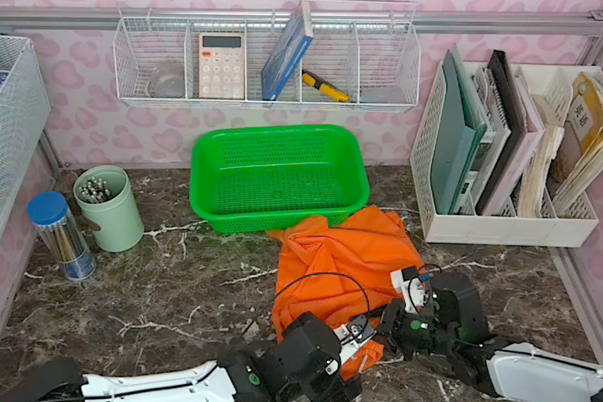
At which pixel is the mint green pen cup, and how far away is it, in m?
(104, 193), 0.950 m
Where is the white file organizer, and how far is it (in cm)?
(477, 170), 100.9 cm
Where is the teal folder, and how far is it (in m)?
(458, 138), 0.888 m
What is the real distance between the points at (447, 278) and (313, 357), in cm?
25.6
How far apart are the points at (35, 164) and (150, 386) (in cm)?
86.9
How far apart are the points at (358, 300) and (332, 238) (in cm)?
14.1
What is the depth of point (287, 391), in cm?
62.0
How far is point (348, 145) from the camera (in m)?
1.159
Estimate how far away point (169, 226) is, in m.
1.118
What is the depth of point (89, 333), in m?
0.954
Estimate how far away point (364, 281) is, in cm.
101.5
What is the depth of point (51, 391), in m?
0.477
